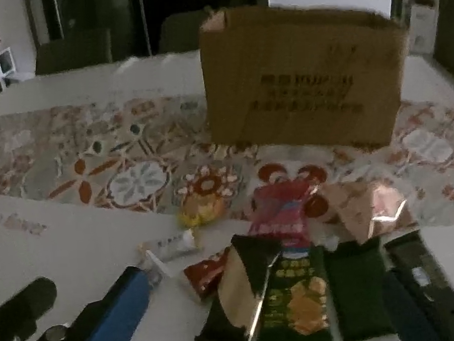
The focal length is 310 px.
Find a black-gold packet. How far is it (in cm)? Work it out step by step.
Pixel: (234, 316)
Opposite edges: (218, 286), (263, 299)
Apparent size = sqrt((263 - 218)^2 + (299 - 286)^2) = 47 px
Physical size ≈ 3.3 cm
Depth = focal length * physical size / apparent size = 310 * 3.3 / 47 = 21.8 cm
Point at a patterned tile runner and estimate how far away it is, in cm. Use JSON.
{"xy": [139, 154], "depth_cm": 39.2}
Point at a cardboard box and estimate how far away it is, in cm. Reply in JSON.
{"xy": [287, 77], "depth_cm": 32.4}
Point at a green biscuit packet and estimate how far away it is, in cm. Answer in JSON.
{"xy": [295, 304], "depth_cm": 20.6}
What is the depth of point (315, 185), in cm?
29.4
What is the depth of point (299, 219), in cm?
25.9
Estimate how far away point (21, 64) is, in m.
1.574
